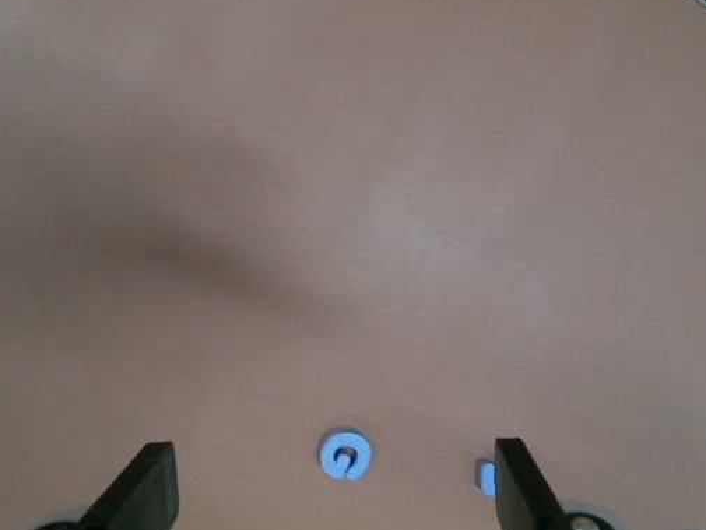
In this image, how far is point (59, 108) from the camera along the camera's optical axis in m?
0.303

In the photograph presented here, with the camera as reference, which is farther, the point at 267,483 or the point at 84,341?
the point at 267,483

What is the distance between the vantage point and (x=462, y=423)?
1.191 ft

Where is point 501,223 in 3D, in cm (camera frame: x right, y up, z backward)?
(9.6, 2.7, -34.8)

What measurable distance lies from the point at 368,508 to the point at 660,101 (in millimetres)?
336

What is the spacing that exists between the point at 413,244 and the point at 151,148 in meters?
0.165

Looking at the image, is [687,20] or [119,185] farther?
[687,20]

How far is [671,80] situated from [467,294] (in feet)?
0.658

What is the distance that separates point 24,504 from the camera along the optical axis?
330mm

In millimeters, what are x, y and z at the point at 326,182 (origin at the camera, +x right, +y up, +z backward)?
(-16, 50, -329)

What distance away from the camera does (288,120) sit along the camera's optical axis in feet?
1.053

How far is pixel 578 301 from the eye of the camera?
36.3cm

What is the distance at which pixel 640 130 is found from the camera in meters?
0.353

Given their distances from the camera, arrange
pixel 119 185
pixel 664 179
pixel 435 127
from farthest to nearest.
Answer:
1. pixel 664 179
2. pixel 435 127
3. pixel 119 185

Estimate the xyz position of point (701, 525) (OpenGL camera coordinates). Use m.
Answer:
(0.264, -0.197, -0.402)

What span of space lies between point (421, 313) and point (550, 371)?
102mm

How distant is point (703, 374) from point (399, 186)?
266 mm

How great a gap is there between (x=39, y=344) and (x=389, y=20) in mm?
281

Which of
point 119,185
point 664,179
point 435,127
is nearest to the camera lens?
point 119,185

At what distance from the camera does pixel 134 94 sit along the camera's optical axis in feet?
1.009

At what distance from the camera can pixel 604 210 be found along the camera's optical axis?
1.170 feet

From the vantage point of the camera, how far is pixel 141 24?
0.994ft

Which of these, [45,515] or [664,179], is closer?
[45,515]
